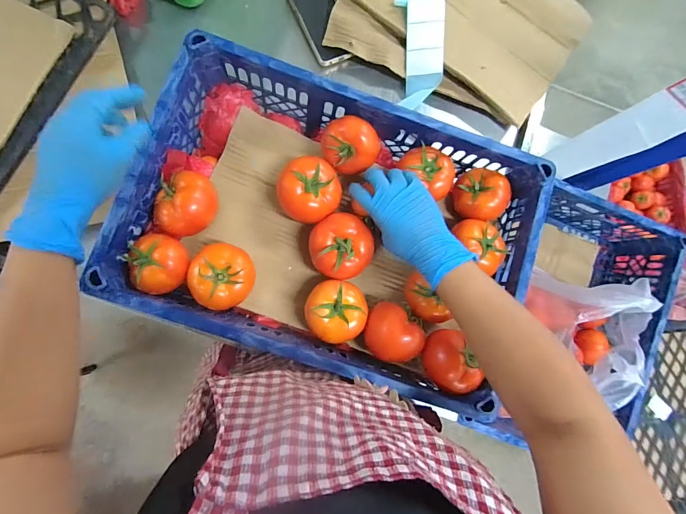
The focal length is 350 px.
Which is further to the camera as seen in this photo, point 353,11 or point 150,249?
point 353,11

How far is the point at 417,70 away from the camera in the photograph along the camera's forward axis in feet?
1.952

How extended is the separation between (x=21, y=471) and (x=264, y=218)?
33.9 cm

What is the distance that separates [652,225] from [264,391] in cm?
80.5

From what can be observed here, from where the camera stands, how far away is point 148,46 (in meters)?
0.563

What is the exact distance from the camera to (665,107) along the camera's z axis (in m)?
0.494

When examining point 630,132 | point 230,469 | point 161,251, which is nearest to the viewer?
point 230,469

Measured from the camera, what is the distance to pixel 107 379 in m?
1.207

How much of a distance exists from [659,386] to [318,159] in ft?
3.600

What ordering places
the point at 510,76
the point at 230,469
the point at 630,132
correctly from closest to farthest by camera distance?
the point at 230,469 → the point at 630,132 → the point at 510,76

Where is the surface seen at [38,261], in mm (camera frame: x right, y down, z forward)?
(-235, 3, 258)

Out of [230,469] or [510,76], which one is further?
[510,76]

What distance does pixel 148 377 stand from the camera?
1.298 metres

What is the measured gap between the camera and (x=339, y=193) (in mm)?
466

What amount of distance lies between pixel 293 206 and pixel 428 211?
17.2 cm

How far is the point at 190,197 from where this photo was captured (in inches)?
16.41

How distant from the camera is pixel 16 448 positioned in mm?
236

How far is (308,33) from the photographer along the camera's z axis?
1.943 ft

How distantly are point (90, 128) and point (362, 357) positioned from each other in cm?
38.2

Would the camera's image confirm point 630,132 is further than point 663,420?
No

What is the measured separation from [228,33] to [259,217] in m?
0.397

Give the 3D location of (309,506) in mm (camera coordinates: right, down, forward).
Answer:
(-19, 141, 199)

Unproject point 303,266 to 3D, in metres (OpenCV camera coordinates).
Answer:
(-0.057, 0.013, 0.489)
